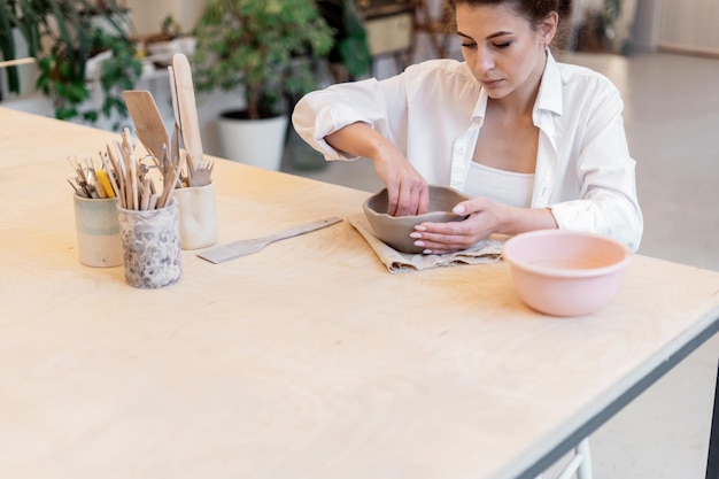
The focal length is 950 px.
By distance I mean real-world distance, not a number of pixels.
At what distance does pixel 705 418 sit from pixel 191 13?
135 inches

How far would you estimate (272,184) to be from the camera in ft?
6.57

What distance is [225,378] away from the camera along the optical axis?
3.96 ft

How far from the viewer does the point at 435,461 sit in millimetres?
1017

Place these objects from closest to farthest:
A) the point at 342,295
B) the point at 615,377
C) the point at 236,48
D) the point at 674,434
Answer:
the point at 615,377, the point at 342,295, the point at 674,434, the point at 236,48

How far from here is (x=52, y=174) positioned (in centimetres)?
211

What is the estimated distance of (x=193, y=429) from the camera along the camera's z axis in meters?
1.09

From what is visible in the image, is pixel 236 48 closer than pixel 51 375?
No

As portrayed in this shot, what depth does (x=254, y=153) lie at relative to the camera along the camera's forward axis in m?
4.85

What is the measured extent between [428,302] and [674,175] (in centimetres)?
379

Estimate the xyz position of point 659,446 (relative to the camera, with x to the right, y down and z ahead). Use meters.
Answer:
(0.79, 0.54, 2.50)

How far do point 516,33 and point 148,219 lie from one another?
75cm

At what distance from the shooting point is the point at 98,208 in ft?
5.13

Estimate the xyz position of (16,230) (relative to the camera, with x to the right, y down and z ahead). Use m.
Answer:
(-0.63, -0.02, 1.77)

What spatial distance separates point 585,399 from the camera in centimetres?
114

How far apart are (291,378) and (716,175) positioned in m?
4.16

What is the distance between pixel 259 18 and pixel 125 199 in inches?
126

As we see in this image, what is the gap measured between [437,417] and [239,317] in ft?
1.30

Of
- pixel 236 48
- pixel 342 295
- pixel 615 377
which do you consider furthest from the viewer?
pixel 236 48

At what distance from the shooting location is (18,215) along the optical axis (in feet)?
6.07

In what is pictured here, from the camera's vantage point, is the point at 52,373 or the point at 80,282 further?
the point at 80,282

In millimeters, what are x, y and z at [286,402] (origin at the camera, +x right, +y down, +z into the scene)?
(-88, 196, 1146)

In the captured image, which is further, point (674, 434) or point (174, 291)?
point (674, 434)
